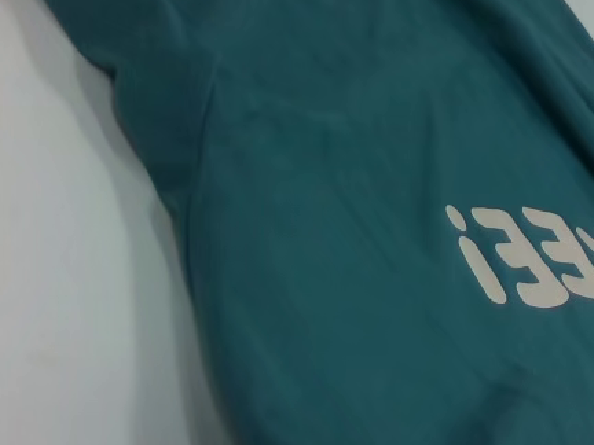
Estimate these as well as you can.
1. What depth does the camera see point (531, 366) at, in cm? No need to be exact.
31 cm.
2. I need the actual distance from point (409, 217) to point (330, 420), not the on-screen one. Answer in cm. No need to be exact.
12 cm.
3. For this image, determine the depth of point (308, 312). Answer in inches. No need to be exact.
10 in.
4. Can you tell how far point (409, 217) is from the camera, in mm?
334 mm.
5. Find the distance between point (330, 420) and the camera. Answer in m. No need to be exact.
0.24 m.
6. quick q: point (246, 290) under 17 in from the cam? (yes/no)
Yes.
